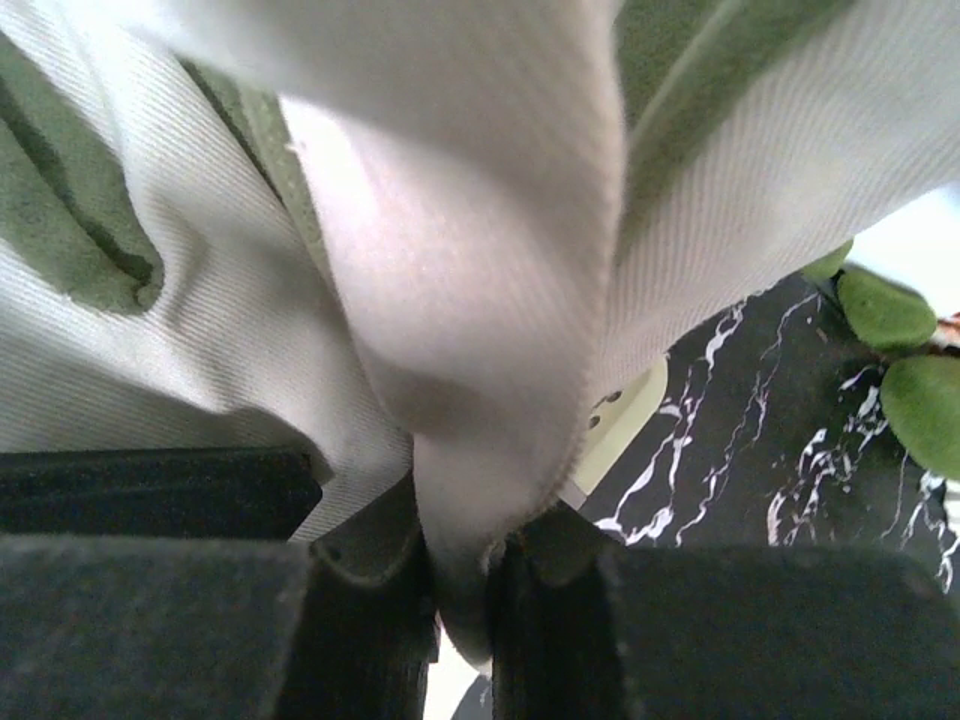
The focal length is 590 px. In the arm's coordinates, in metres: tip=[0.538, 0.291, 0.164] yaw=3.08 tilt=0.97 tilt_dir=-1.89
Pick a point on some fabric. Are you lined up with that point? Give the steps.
Fabric: pixel (525, 243)
Going straight down, the gripper lands at: (372, 423)
Error right in the image ≈ -0.025 m, ignoring height (the point only appears right of the landing spot because of the viewpoint)
Error up in the image ≈ 0.028 m
Image right, in the arm's axes = (cos(yaw), sin(yaw)) = (cos(3.08), sin(3.08)) = (-0.998, 0.062)
Image up, in the arm's axes = (-sin(yaw), cos(yaw)) = (-0.062, -0.998)
Move = error right × image right + error up × image up = -0.025 × (-0.998, 0.062) + 0.028 × (-0.062, -0.998) = (0.023, -0.029) m
Target = tip + move = (0.538, 0.291) + (0.023, -0.029) = (0.561, 0.262) m
Length of the move = √(0.023² + (-0.029)²) = 0.037 m
Lined up (within 0.02 m)? 0.037 ≥ 0.02, so no
